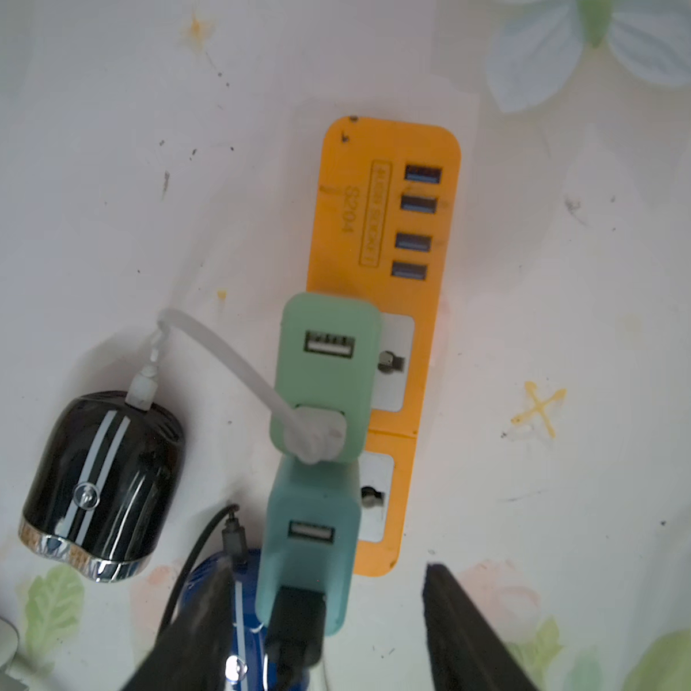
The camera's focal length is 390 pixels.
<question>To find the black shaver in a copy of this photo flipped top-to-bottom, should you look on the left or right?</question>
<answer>Left.</answer>
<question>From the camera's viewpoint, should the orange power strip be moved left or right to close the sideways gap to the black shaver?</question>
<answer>Left.</answer>
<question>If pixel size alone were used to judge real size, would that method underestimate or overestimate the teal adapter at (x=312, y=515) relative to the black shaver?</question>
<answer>Overestimate.</answer>
